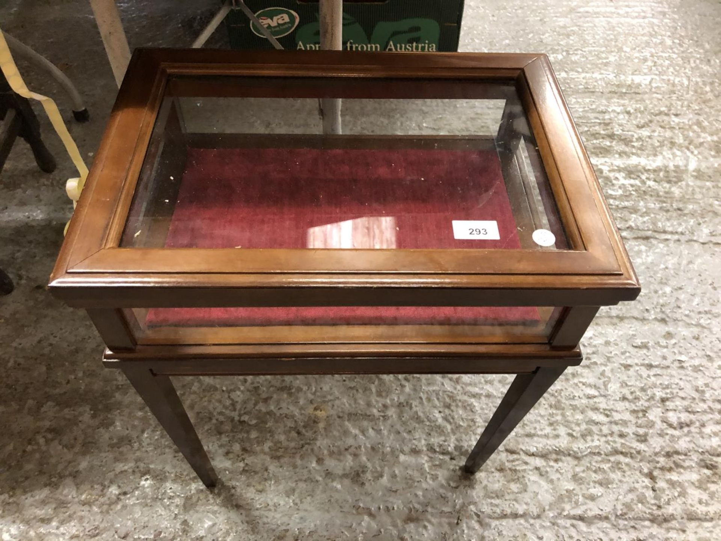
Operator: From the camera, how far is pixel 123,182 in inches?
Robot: Roughly 34.1 inches from the viewpoint.
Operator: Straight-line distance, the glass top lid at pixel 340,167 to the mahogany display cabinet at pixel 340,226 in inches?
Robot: Estimated: 5.4 inches.
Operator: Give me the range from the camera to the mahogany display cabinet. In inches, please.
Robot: That's 37.1 inches.
